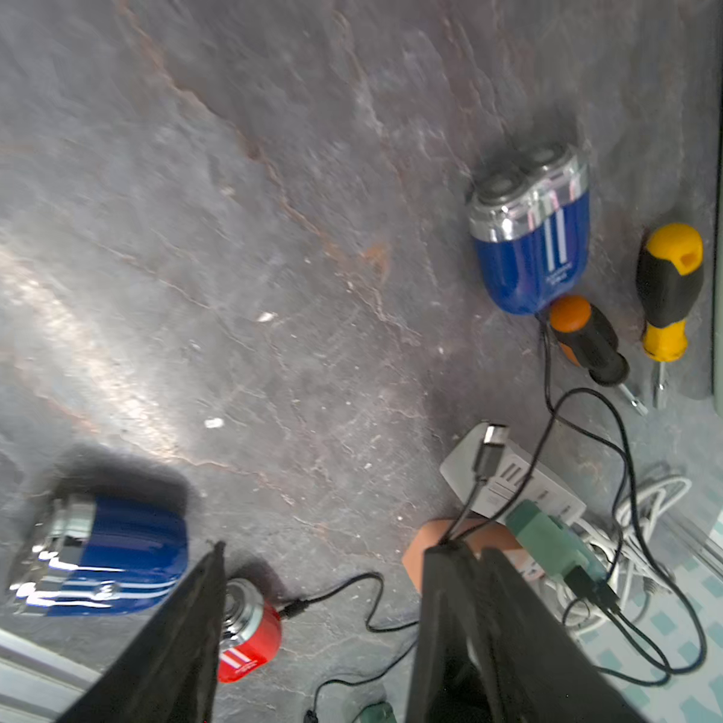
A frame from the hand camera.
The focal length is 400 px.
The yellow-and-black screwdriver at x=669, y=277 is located 26 cm from the end effector's fingertips.
